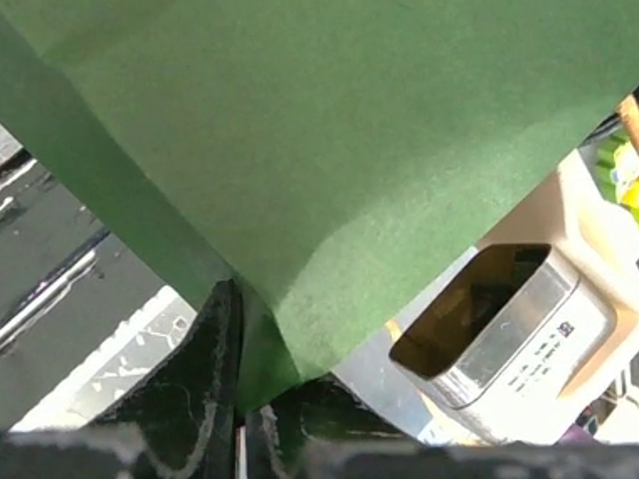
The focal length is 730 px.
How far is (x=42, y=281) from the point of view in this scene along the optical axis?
361mm

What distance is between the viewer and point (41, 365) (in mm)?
378

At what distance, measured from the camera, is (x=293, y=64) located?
0.115 meters

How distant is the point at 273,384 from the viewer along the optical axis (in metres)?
0.091

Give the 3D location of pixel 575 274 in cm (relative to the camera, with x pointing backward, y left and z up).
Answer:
(-16.2, -5.4, -0.7)

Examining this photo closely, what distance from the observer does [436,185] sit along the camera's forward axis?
125 millimetres

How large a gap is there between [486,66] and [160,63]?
5.4 cm

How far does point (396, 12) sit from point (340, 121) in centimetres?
2.0

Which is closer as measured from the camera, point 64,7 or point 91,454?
point 91,454

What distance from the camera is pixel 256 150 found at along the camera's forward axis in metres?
0.115

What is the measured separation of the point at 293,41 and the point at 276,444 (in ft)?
0.220

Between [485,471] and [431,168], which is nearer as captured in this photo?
[485,471]

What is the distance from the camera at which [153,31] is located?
0.110 m

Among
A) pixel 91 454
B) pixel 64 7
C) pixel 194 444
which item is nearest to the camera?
pixel 91 454

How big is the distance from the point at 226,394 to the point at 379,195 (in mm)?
47

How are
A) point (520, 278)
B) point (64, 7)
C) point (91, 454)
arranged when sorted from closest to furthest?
point (91, 454), point (64, 7), point (520, 278)

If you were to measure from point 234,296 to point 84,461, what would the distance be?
0.091m

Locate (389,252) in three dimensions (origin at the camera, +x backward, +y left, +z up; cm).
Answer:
(-12.2, -1.1, -0.2)

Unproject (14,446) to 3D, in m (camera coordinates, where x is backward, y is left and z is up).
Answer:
(-0.033, 0.014, -0.010)

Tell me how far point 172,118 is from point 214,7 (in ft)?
0.061

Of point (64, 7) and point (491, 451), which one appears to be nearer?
point (491, 451)

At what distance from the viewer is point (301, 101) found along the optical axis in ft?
0.380

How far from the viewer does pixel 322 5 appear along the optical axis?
0.376 ft
